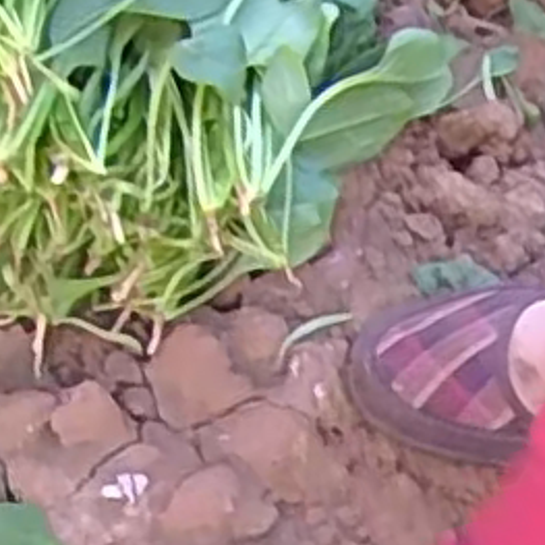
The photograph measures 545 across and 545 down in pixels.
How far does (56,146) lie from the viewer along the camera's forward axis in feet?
1.75

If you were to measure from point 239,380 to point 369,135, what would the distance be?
0.533 ft

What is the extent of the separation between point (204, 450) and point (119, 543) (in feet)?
0.21

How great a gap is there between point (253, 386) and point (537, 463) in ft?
1.02

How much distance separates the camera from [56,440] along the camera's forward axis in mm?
572

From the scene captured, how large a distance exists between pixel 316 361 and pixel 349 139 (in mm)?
129

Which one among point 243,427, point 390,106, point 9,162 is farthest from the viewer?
point 390,106

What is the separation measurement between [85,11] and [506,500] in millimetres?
338

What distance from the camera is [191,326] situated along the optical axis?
591 mm

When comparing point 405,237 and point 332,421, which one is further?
point 405,237

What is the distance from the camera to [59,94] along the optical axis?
53.0 cm

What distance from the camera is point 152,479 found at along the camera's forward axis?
56.6cm

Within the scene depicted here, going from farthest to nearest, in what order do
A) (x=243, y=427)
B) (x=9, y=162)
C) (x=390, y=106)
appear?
1. (x=390, y=106)
2. (x=243, y=427)
3. (x=9, y=162)

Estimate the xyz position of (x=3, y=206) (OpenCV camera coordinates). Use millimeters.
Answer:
(-127, -31, 575)

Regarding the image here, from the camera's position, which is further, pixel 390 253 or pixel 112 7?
pixel 390 253

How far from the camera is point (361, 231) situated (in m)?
0.68

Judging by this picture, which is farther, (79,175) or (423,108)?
(423,108)

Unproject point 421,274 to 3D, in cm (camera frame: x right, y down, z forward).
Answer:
(7.9, 0.1, 66.7)

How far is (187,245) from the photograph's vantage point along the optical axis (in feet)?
1.88

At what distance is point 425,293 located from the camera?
657 mm

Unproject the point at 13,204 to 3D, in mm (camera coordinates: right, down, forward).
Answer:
(-122, -32, 575)

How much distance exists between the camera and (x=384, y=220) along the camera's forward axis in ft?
2.26

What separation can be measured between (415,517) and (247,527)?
0.263 feet
